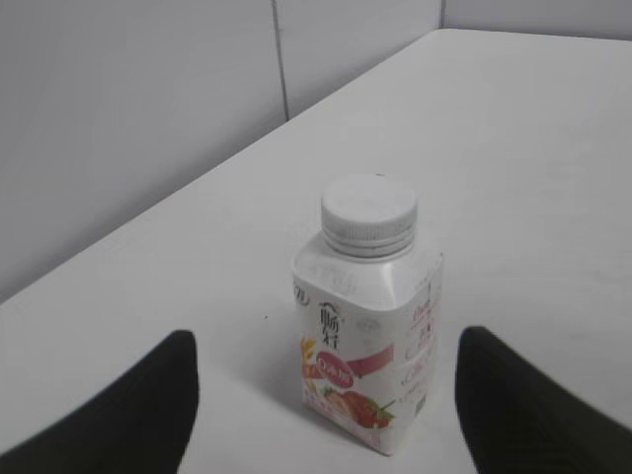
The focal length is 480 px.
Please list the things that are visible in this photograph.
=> A capped drink bottle, a pale surface, and two dark gripper fingers are visible.
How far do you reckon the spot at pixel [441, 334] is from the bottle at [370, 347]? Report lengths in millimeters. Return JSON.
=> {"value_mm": 109}
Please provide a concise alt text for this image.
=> A white bottle with a fruit-decorated label stands on a plain pale surface in front of a robotic gripper.
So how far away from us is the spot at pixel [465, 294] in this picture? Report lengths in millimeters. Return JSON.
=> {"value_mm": 315}
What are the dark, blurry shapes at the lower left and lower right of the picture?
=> The fingers of the gripper
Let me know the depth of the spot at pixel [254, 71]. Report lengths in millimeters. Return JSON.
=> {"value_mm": 529}
